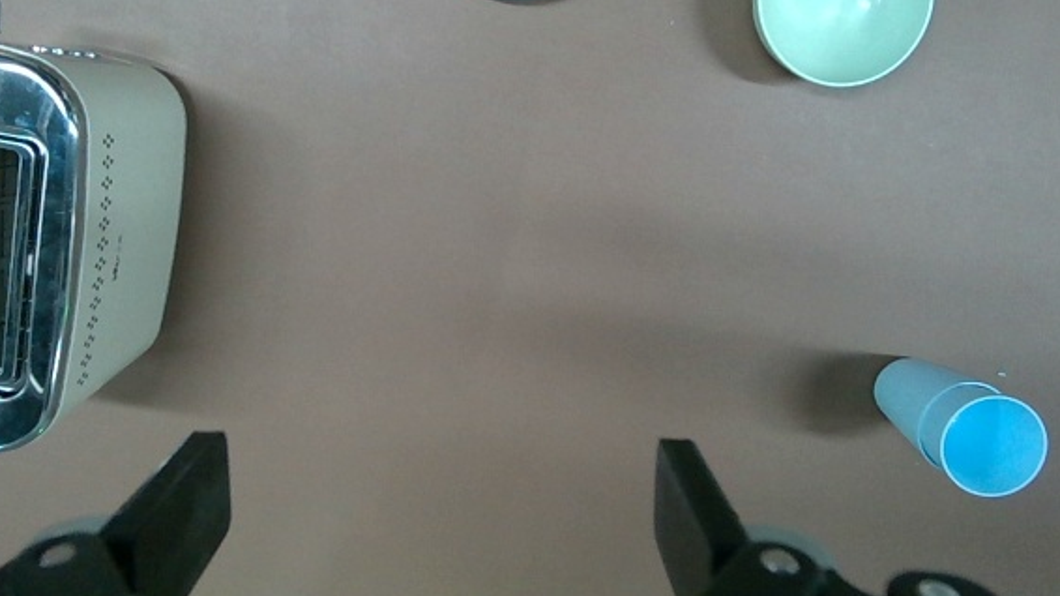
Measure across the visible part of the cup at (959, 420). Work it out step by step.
Physical span ≈ 7.2 cm
Opposite edges: (936, 465), (980, 382)
Apparent span = √((980 − 936)² + (465 − 382)²) = 94 px
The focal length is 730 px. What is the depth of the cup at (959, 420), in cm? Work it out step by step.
Distance from the camera = focal length × physical span ÷ apparent span = 730 × 7.2 ÷ 94 = 55.9 cm
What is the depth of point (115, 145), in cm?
46.3
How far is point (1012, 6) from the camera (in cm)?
60.1
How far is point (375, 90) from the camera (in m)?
0.597
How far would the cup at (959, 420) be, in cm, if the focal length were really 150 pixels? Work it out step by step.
Distance from the camera = focal length × physical span ÷ apparent span = 150 × 7.2 ÷ 94 = 11.5 cm
